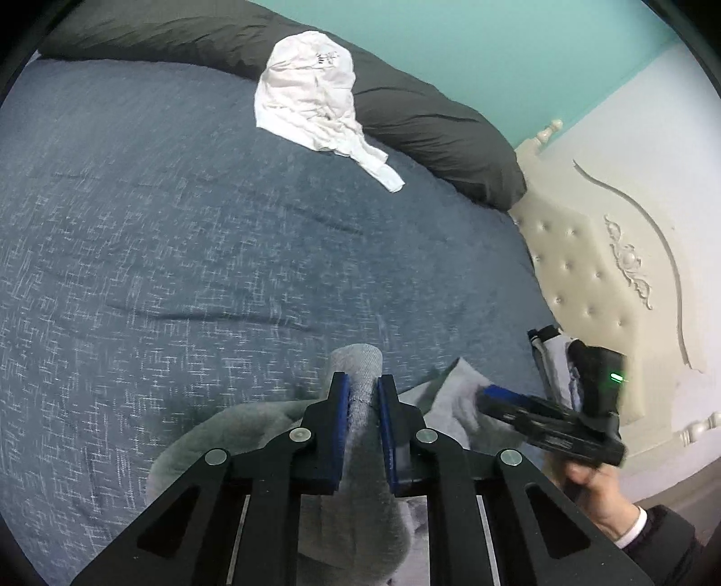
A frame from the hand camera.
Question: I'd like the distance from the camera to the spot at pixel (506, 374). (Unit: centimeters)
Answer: 45.4 cm.

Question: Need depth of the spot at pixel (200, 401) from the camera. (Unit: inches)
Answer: 6.7 in.

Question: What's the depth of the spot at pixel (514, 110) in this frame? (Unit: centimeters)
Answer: 80.3 cm.

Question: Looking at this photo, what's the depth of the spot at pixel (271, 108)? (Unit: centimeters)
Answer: 40.8 cm.

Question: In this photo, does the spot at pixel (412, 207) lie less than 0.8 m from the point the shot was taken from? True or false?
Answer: True.

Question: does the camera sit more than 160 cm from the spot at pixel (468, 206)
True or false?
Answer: False.

